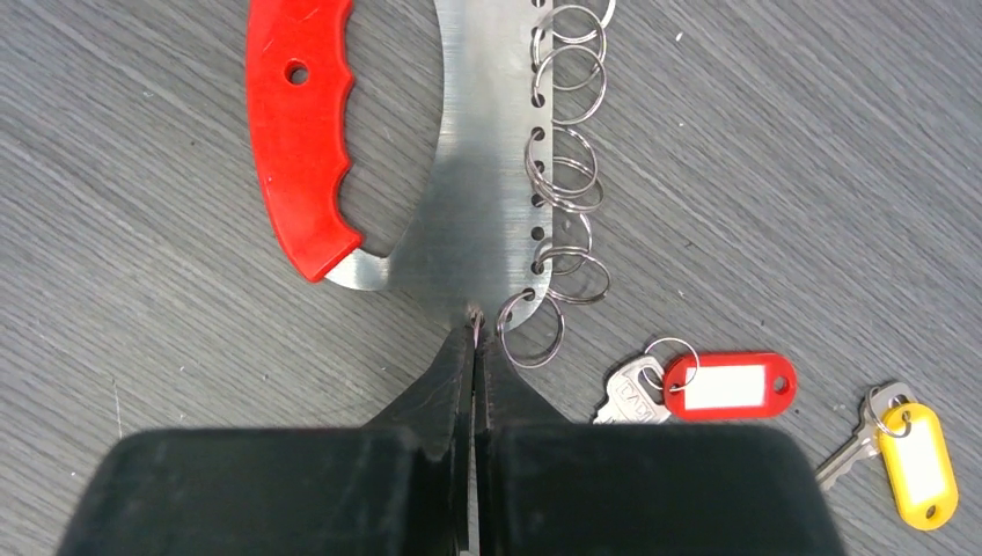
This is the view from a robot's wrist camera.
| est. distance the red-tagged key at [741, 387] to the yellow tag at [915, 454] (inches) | 2.8 |
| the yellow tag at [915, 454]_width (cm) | 2.2 |
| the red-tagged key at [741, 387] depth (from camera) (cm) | 16.6 |
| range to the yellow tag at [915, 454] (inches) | 6.8 |
